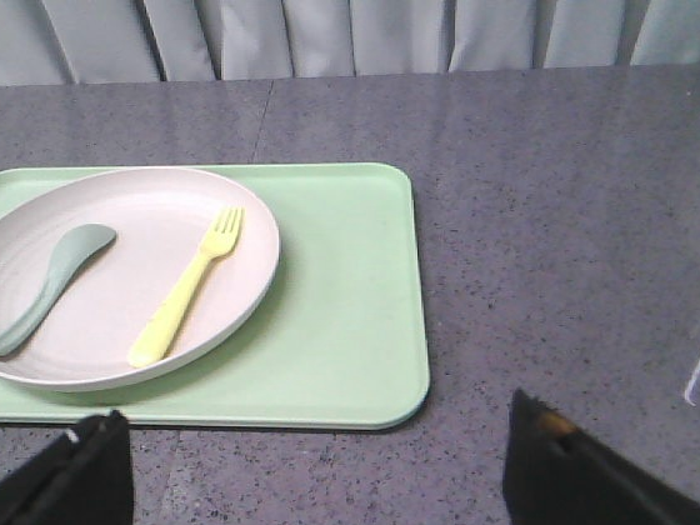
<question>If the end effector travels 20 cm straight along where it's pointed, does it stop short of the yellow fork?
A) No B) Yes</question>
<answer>B) Yes</answer>
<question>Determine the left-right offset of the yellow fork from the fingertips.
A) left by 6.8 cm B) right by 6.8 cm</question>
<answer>A) left by 6.8 cm</answer>
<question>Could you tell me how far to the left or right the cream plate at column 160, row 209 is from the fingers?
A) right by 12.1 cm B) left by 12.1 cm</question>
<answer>B) left by 12.1 cm</answer>
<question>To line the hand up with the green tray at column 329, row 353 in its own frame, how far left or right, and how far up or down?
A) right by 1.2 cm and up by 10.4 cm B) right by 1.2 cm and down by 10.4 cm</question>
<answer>B) right by 1.2 cm and down by 10.4 cm</answer>
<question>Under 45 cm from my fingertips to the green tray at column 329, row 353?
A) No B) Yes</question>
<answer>B) Yes</answer>
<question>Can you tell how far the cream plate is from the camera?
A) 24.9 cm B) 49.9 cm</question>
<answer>B) 49.9 cm</answer>
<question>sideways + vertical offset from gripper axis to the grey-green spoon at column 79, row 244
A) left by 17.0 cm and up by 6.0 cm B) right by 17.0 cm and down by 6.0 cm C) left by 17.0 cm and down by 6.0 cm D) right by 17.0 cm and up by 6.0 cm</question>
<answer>C) left by 17.0 cm and down by 6.0 cm</answer>
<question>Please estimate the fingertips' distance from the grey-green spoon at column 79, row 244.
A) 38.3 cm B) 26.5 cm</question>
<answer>A) 38.3 cm</answer>
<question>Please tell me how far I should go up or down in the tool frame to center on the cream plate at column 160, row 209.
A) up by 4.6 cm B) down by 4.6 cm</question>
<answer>B) down by 4.6 cm</answer>
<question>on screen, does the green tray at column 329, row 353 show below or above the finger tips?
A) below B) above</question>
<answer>B) above</answer>
